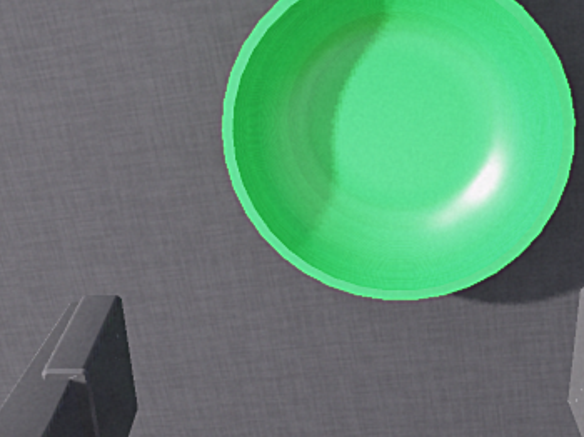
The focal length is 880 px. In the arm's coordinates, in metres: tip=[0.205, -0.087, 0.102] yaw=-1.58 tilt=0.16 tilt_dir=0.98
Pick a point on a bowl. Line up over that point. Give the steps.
Bowl: pixel (397, 129)
Going straight down, the gripper lands at: (401, 149)
Offset right in the image ≈ -0.002 m
Offset up in the image ≈ 0.006 m
Image right, in the arm's axes = (cos(yaw), sin(yaw)) = (cos(-1.58), sin(-1.58)) = (-0.009, -1.000)
Image up, in the arm's axes = (-sin(yaw), cos(yaw)) = (1.000, -0.009)
Move = offset right · image right + offset up · image up = -0.002 · (-0.009, -1.000) + 0.006 · (1.000, -0.009) = (0.006, 0.002) m
Goal = tip + move = (0.205, -0.087) + (0.006, 0.002) = (0.211, -0.085) m
Distance to move = √(0.006² + 0.002²) = 0.006 m
Already lined up (within 0.02 m)? 0.006 < 0.02, so yes
